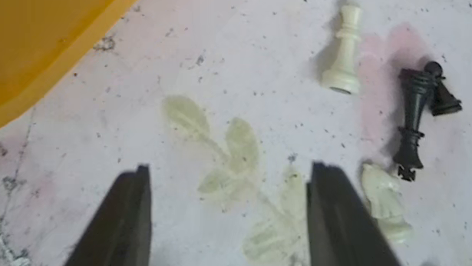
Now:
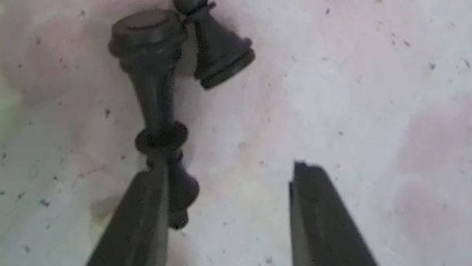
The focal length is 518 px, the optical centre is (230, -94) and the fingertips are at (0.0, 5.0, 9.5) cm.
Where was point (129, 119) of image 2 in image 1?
[394, 119]
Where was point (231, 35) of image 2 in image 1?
[451, 95]
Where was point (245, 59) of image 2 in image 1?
[456, 108]
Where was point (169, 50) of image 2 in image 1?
[426, 88]
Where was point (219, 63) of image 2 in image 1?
[446, 104]
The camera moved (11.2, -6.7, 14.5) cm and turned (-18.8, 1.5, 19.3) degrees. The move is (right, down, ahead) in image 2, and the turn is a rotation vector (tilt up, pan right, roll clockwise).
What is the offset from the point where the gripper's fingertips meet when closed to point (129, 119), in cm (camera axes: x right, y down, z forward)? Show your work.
Match in image 1: (394, 119)
Lens distortion: small
With the camera's turn undone = (394, 119) rotated by (18.8, -1.5, -19.3) degrees = (400, -118)
Parallax in x = 400 - 129 = 271 px
Pixels from centre = 400 - 230 = 170 px
Depth = (focal length · move right - pixels from centre · move ahead) / parallax = (518 · 11.2 - 170 · 14.5) / 271 = (5801.6 - 2465) / 271 = 3336.6 / 271 = 12.3 cm
Right of the camera ≈ -2.4 cm
Down from the camera ≈ 4.7 cm
From the fingertips = (right, down, depth) - fingertips = (-2.4, 4.7, 12.3) - (0.0, 5.0, 9.5) = (-2.4, -0.3, 2.8) cm
Between the fingers? no
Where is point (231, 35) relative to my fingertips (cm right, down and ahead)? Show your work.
Match in image 1: (451, 95)
Lens distortion: small
With the camera's turn undone = (451, 95) rotated by (18.8, -1.5, -19.3) degrees = (447, -156)
Parallax in x = 447 - 231 = 216 px
Pixels from centre = 447 - 230 = 217 px
Depth = (focal length · move right - pixels from centre · move ahead) / parallax = (518 · 11.2 - 217 · 14.5) / 216 = (5801.6 - 3146.5) / 216 = 2655.1 / 216 = 12.3 cm
Right of the camera ≈ 0.0 cm
Down from the camera ≈ 2.9 cm
From the fingertips = (right, down, depth) - fingertips = (0.0, 2.9, 12.3) - (0.0, 5.0, 9.5) = (0.0, -2.1, 2.8) cm
Between the fingers? no
